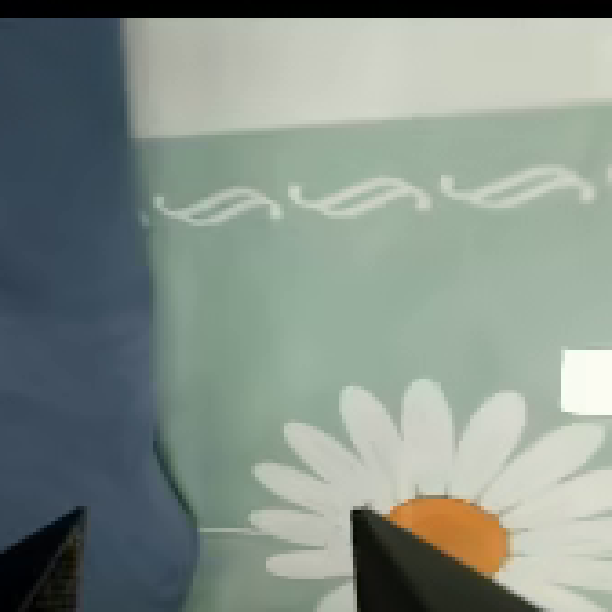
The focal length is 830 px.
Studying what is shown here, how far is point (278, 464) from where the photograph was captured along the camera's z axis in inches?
10.05

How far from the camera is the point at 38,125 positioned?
21.0cm

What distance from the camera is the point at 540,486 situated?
242mm

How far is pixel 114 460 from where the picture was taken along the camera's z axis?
26.5cm

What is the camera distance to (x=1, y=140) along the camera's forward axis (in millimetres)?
213

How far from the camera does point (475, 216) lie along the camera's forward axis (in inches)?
8.14

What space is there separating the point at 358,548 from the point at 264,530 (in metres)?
0.089

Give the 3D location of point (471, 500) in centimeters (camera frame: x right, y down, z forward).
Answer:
(4.9, 5.7, 24.9)

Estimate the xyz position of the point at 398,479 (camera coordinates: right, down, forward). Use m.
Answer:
(0.028, 0.051, 0.250)

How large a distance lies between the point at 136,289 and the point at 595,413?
0.127 metres

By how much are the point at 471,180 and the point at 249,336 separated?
0.073m

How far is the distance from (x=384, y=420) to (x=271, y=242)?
0.205 ft

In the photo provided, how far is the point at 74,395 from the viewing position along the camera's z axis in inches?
10.02

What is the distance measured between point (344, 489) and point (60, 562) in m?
0.112

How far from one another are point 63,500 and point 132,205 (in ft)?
0.389

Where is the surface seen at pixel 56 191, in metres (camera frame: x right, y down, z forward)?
(-0.066, -0.031, 0.219)

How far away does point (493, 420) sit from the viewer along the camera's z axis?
0.769ft

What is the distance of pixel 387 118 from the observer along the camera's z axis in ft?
0.649
